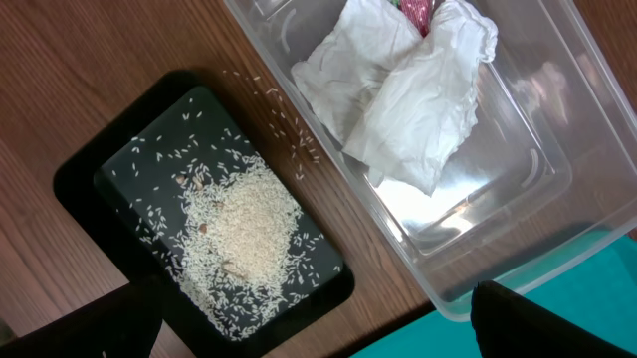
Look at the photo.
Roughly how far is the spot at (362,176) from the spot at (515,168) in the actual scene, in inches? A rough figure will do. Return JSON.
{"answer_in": 6}
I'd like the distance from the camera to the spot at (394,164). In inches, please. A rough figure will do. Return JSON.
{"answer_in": 11}
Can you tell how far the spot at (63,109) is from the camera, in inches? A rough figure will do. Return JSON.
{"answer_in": 13}
